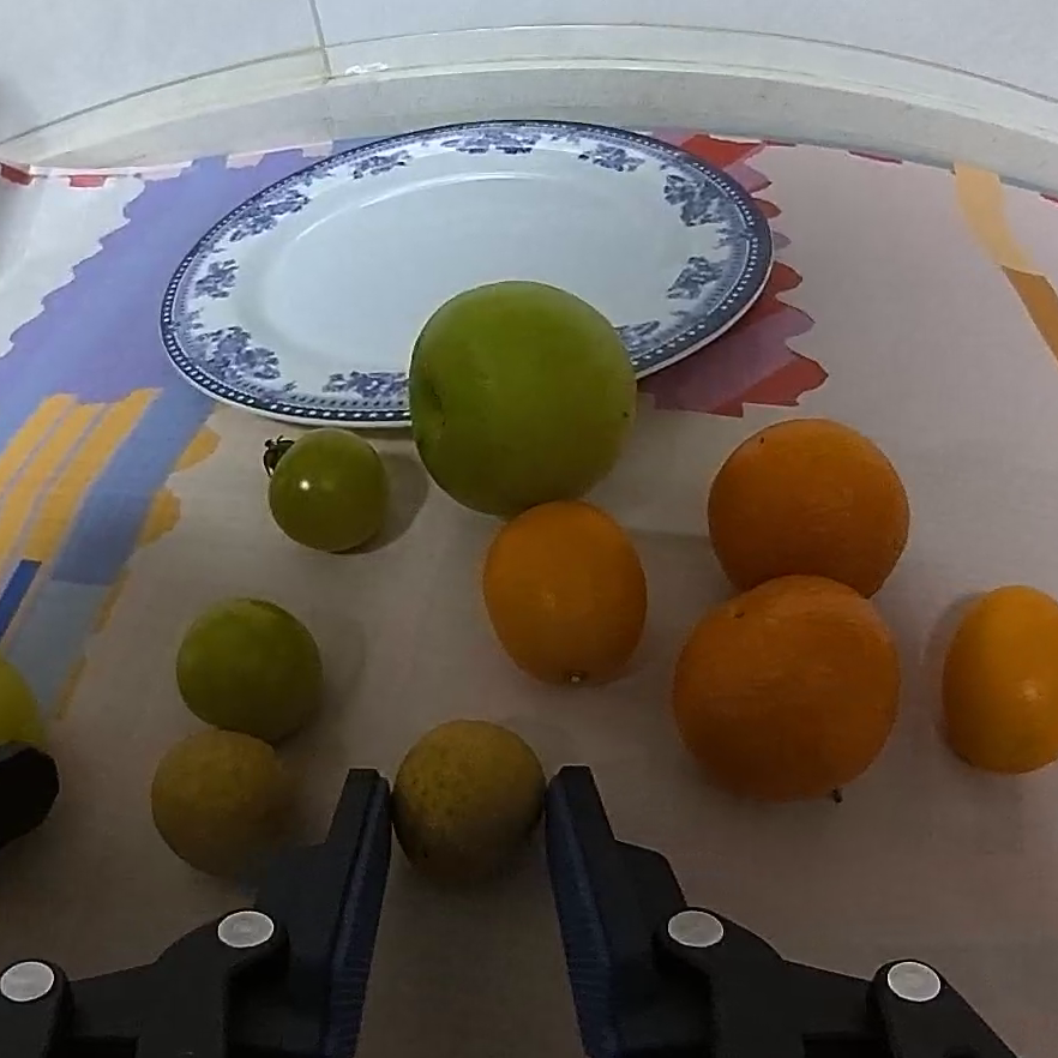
Prompt: After a horizontal flip of the picture, which one should I tell a viewer is the leftmost, the small dull-yellow round fruit at (467, 798) or the oranges?
A) the oranges
B) the small dull-yellow round fruit
Response: A)

Prompt: Suppose someone pokes the oranges so it slides left in the picture; does it go away from the centre or toward the centre of the frame?
A) toward the centre
B) away from the centre
Response: A)

